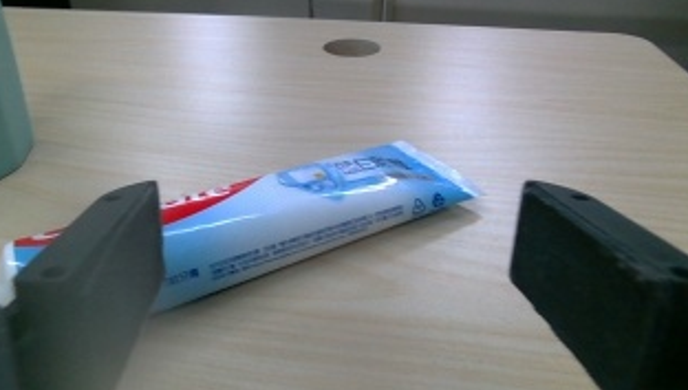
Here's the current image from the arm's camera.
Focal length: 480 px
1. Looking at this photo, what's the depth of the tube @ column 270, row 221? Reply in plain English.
17.7cm.
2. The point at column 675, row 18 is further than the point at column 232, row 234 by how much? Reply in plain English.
Something like 118.6cm.
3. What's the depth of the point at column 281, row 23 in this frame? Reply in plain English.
Approximately 47.5cm.
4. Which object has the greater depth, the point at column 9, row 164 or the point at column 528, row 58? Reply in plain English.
The point at column 528, row 58 is farther.
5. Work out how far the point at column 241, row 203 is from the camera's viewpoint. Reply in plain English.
It's roughly 17.9cm from the lens.
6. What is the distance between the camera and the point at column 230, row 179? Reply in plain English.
The camera is 23.9cm from the point at column 230, row 179.
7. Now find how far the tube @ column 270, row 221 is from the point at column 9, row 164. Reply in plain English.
Close to 16.2cm.
